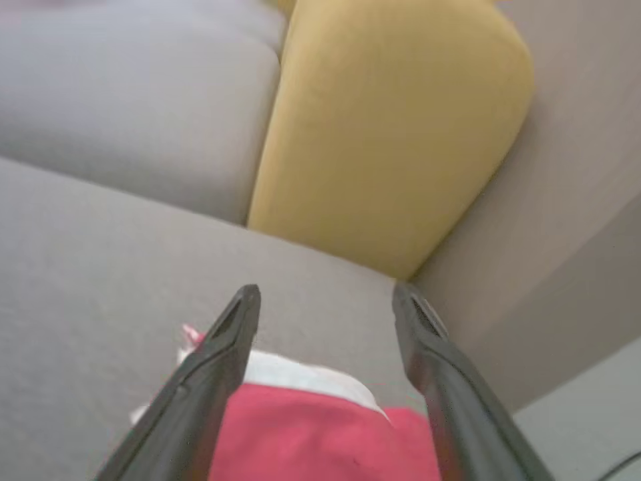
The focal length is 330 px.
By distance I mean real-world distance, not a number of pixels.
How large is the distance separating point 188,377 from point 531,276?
0.418m

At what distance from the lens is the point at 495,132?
43.8 centimetres

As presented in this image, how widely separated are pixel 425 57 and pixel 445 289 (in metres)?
0.323

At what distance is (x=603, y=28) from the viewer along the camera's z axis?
382 mm

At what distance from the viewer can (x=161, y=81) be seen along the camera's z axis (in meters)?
0.633

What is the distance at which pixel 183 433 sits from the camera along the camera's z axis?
0.058 metres

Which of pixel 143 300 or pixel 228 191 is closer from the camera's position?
pixel 143 300

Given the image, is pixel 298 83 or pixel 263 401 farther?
pixel 298 83

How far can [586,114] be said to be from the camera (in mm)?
371

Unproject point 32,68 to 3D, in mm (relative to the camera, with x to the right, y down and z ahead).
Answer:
(-429, -257, 492)

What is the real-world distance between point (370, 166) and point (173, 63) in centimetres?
54.1

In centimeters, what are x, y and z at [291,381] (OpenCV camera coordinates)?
(-1.6, 7.7, 17.4)

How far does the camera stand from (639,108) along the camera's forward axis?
319 millimetres

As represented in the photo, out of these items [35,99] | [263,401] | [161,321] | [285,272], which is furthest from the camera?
[35,99]

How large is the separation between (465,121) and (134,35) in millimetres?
736

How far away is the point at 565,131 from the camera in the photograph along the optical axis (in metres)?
0.388

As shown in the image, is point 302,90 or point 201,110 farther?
point 201,110

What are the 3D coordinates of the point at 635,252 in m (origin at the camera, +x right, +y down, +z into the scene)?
(0.354, 0.013, 0.359)

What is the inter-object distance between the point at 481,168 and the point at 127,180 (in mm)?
505

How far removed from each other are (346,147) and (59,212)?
1.034 feet

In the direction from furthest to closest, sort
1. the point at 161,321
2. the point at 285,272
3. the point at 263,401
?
the point at 285,272, the point at 161,321, the point at 263,401

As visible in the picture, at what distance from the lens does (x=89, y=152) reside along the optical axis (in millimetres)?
464

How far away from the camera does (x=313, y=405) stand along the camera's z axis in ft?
0.565
